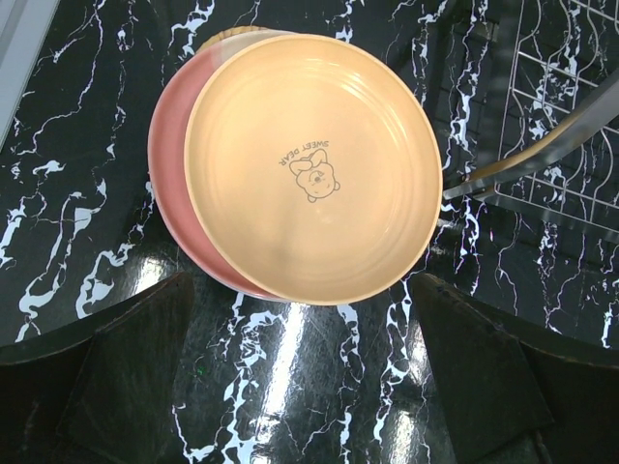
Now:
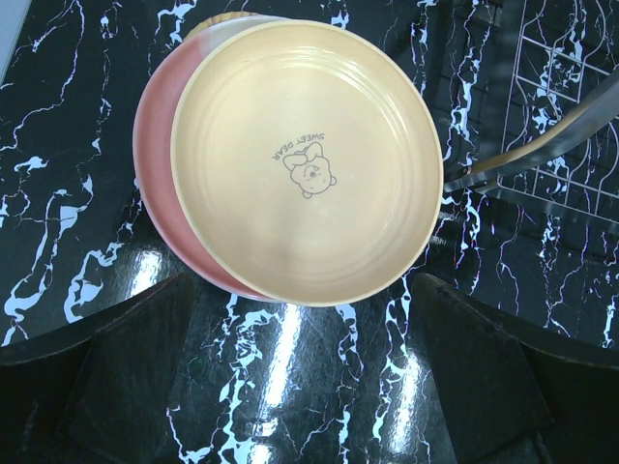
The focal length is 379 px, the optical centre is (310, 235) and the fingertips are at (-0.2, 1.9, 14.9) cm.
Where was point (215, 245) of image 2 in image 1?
[223, 244]
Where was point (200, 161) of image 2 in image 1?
[211, 165]
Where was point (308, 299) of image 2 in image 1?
[311, 297]
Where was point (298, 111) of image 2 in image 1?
[304, 119]
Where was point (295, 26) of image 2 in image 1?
[302, 40]
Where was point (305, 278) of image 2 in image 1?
[308, 278]
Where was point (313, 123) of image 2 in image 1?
[319, 131]
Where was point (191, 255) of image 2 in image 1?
[201, 254]
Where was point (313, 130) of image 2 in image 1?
[318, 138]
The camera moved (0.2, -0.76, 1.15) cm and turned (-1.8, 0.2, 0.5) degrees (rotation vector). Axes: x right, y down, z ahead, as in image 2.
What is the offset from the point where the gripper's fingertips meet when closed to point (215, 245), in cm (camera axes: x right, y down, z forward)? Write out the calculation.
Same point in image 1: (223, 244)
Lens distortion: small
With the camera's turn undone = (223, 244) rotated by (1.8, -0.2, -0.5) degrees = (222, 233)
Disparity in y = 233 − 245 = -12 px
Pixels from centre = 233 − 235 = -2 px
Depth = (focal length × move down − pixels from centre × move ahead) ÷ disparity = (379 × (-0.76) − (-2) × 1.15) ÷ (-12) = (-288.04 − (-2.3)) ÷ (-12) = -285.74 ÷ (-12) = 23.8 cm
Right of the camera = (x − centre x) × depth ÷ focal length = (215 − 310) × 23.8 ÷ 379 = -6.0 cm
Down from the camera = (y − centre y) × depth ÷ focal length = (245 − 235) × 23.8 ÷ 379 = 0.6 cm
From the fingertips = (right, down, depth) − fingertips = (-6.0, 0.6, 23.8) − (-0.2, 1.9, 14.9) = (-5.8, -1.3, 8.9) cm
If I closed now, would that point be between the fingertips? no
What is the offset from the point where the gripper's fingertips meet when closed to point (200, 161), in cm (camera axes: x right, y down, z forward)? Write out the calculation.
Same point in image 1: (211, 165)
Lens distortion: small
With the camera's turn undone = (211, 165) rotated by (1.8, -0.2, -0.5) degrees = (208, 153)
Disparity in x = 208 − 200 = 8 px, too small to triangulate
Depth ≈ 24.8 cm
Right of the camera = (x − centre x) × depth ÷ focal length = (200 − 310) × 24.8 ÷ 379 = -7.2 cm
Down from the camera = (y − centre y) × depth ÷ focal length = (161 − 235) × 24.8 ÷ 379 = -4.8 cm
From the fingertips = (right, down, depth) − fingertips = (-7.2, -4.8, 24.8) − (-0.2, 1.9, 14.9) = (-7.0, -6.7, 9.9) cm
If I closed now, would that point be between the fingertips? no
